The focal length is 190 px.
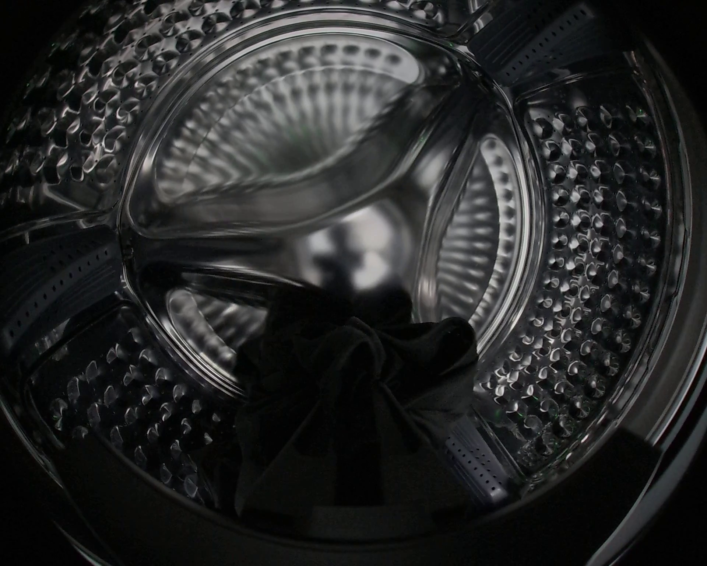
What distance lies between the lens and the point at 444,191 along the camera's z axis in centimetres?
14.3

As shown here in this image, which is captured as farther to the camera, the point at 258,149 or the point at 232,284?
the point at 232,284

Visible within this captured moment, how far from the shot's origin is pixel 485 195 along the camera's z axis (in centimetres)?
17.8

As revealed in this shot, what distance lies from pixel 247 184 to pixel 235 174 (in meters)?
0.02

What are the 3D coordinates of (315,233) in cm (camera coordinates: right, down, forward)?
(-2.7, -3.5, 13.4)

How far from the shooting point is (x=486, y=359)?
0.23 meters

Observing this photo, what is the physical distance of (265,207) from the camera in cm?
13.0

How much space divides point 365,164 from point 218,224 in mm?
127

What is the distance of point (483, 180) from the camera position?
17.0 centimetres

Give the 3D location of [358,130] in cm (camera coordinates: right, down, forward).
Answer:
(0.4, -12.0, 12.7)

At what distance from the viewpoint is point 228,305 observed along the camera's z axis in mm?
168

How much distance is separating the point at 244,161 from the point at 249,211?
0.04 m

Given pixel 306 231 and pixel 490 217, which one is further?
pixel 490 217

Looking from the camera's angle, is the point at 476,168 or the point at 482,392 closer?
the point at 476,168

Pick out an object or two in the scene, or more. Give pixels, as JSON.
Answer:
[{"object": "drum", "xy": [590, 220]}]

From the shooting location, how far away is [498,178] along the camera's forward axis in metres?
0.17

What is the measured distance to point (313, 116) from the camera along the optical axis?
0.12 m

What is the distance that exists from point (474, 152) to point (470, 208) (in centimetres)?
6.0
